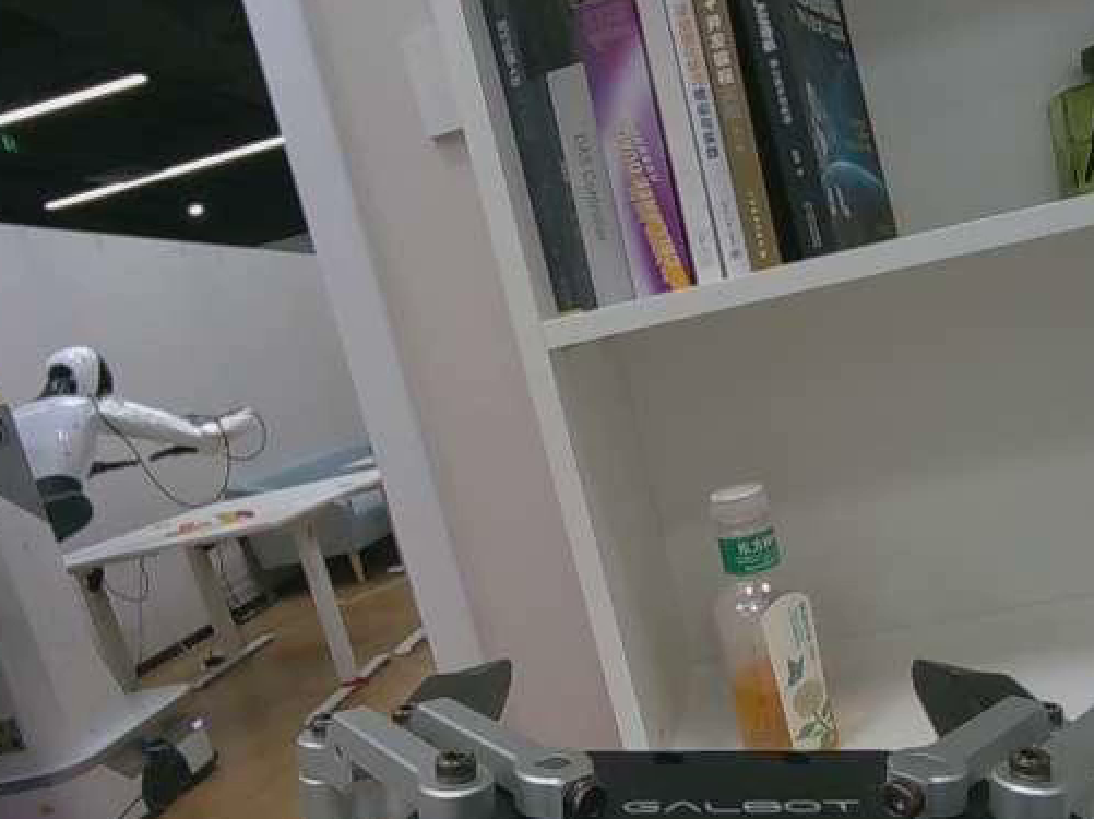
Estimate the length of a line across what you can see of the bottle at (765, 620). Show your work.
Actual size ≈ 6.2 cm
Endpoints: (719, 631), (809, 611)
Size in pixels = √((809 − 719)² + (631 − 611)²) = 92 px
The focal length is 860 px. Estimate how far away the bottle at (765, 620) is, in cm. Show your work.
Distance = focal length × actual size ÷ size in pixels = 860 × 6.2 ÷ 92 = 58.0 cm
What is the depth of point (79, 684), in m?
2.355
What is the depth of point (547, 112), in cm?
58.1
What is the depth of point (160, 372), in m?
4.433
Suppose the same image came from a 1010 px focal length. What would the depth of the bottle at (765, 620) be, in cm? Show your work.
Distance = focal length × actual size ÷ size in pixels = 1010 × 6.2 ÷ 92 = 68.1 cm
